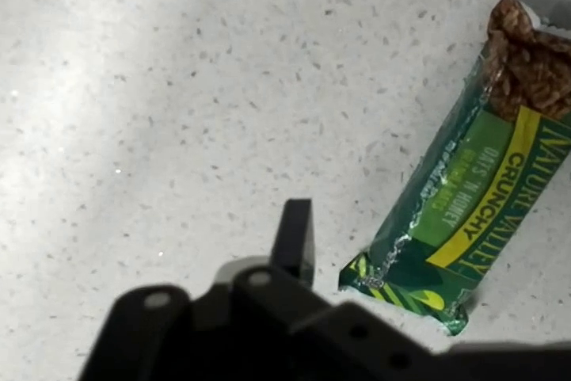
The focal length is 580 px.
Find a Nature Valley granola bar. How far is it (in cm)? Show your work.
Location: (490, 184)
Endpoints: (407, 309), (568, 31)
Apparent size = √((568 − 407)² + (309 − 31)²) = 321 px
True size ≈ 10.8 cm
Distance from the camera = focal length × true size ÷ apparent size = 580 × 10.8 ÷ 321 = 19.5 cm
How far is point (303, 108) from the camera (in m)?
0.209
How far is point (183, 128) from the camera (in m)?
0.213
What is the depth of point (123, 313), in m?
0.106
